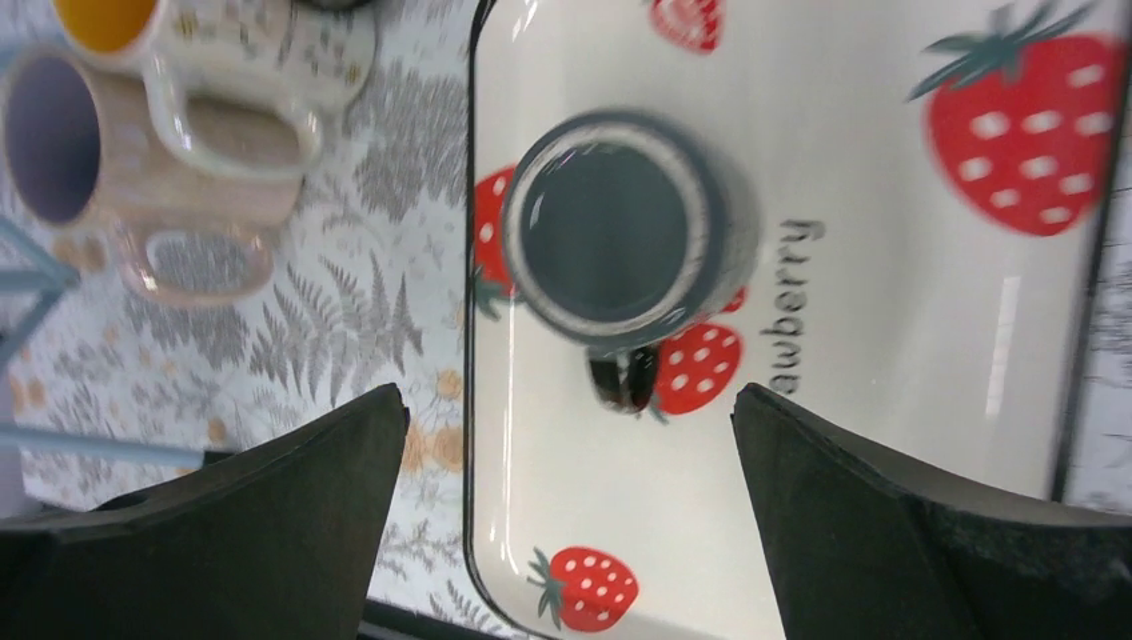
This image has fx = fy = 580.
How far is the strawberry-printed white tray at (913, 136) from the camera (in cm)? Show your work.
True size ≈ 26.2 cm
Edge pixels: (469, 320), (1075, 320)
Size in the image = 1075 - 469 = 606 px
Depth = focal length * true size / size in the image = 580 * 26.2 / 606 = 25.1 cm
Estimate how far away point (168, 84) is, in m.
0.25
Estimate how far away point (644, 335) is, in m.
0.20
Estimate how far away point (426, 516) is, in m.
0.36
